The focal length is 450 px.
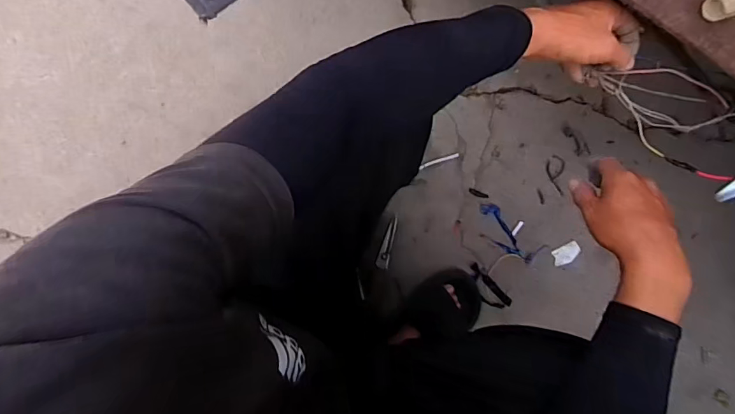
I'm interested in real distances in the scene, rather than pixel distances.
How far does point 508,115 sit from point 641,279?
53.6cm

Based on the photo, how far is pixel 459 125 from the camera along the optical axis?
0.872m

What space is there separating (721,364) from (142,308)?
43.44 inches

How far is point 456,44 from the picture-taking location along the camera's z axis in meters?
0.402

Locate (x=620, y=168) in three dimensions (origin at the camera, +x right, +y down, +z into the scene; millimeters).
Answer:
(259, -40, 460)

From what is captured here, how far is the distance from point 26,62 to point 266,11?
437 millimetres

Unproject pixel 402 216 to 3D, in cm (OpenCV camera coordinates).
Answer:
(6.7, 1.8, 86.2)

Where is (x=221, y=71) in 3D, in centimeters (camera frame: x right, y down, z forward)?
(-27.1, -25.3, 83.4)

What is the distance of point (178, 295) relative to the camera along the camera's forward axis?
0.206 meters

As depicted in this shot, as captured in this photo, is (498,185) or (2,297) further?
(498,185)

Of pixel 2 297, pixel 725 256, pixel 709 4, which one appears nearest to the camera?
pixel 2 297

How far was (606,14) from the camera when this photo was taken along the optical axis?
1.449 feet

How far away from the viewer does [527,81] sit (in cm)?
89.6

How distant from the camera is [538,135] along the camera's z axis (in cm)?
89.0

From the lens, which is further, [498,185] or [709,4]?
[498,185]

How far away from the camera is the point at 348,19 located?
858mm

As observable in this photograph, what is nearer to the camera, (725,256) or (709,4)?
(709,4)

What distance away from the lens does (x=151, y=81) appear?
826mm

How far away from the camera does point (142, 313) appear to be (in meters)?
0.191

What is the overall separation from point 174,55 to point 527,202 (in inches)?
28.56

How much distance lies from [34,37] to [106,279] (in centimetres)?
86.1

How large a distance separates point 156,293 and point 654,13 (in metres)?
0.469

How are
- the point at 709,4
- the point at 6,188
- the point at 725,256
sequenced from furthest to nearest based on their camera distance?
the point at 725,256 > the point at 6,188 > the point at 709,4
